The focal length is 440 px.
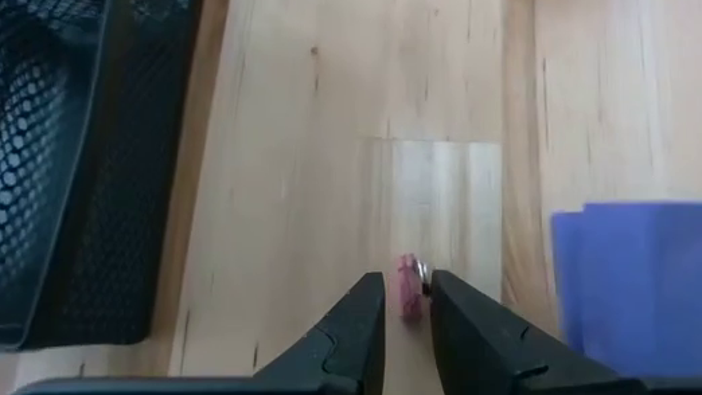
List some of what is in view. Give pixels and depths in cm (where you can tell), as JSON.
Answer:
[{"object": "small pink clip", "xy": [410, 301], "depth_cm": 11.3}, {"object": "black mesh organizer", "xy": [34, 147]}]

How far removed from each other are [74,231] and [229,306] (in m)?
0.043

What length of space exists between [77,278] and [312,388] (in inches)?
3.23

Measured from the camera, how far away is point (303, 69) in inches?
5.41

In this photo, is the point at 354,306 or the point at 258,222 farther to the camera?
the point at 258,222

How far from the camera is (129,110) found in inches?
4.43

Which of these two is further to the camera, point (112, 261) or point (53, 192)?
point (53, 192)

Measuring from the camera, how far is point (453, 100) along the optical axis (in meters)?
0.128

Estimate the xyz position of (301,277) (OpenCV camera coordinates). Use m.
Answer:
(-0.013, 0.022, 0.119)

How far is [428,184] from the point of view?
122mm

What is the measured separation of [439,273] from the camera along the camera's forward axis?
0.341ft

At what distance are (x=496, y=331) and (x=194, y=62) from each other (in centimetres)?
12.2

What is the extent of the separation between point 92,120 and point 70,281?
3.4 centimetres

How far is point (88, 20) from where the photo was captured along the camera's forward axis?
147 millimetres

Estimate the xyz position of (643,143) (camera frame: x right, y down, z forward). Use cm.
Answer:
(8.1, -1.5, 11.7)

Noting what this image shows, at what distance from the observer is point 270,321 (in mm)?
117

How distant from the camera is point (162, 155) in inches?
5.03

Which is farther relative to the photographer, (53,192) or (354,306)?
(53,192)
